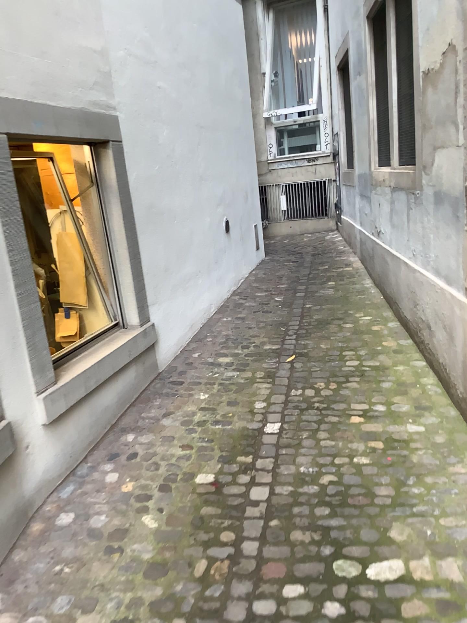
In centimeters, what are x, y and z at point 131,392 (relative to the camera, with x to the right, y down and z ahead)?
(-63, 55, 325)

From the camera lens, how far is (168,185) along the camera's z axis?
3.86 m

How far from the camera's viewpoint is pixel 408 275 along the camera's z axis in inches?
136

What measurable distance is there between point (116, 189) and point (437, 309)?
2.04 meters

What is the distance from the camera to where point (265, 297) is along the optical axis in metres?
4.92

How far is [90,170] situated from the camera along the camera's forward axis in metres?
3.22

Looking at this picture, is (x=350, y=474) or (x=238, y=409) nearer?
(x=350, y=474)

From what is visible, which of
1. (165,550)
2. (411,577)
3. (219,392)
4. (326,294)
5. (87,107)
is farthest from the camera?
(326,294)

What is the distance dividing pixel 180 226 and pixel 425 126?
199 centimetres

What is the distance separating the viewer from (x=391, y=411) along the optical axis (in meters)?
2.79

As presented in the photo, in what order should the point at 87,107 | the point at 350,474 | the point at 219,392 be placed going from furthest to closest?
the point at 219,392
the point at 87,107
the point at 350,474

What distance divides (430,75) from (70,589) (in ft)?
9.22

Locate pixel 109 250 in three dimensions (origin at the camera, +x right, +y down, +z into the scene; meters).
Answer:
(-0.79, -0.35, 3.34)

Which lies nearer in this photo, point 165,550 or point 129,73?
point 165,550

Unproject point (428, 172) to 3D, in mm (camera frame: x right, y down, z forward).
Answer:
(1078, -726, 2854)

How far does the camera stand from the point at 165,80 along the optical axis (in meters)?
3.92

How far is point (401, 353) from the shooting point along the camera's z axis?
11.3ft

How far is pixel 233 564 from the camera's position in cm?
195

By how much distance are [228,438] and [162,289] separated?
1342mm

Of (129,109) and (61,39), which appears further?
(129,109)

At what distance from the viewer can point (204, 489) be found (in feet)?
7.77

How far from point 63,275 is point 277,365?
59.3 inches

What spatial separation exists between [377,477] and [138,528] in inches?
41.7
